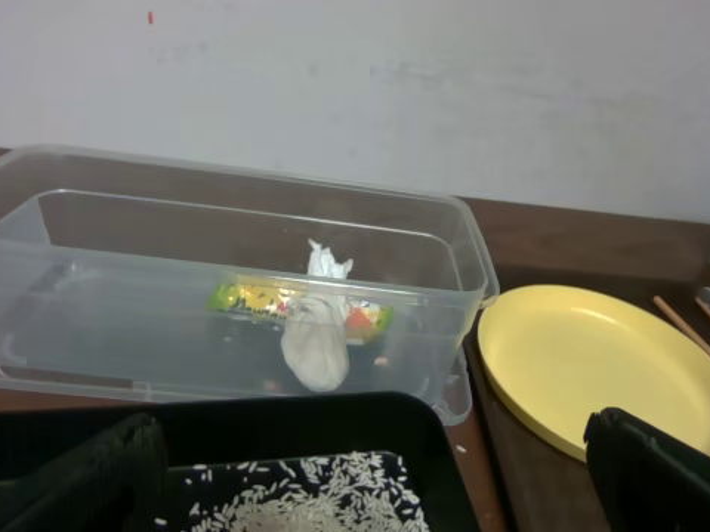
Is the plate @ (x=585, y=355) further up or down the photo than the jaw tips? Up.
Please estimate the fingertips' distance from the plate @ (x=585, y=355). Roughly 0.329 m.
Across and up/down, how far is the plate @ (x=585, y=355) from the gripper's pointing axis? Right by 0.167 m, down by 0.156 m.
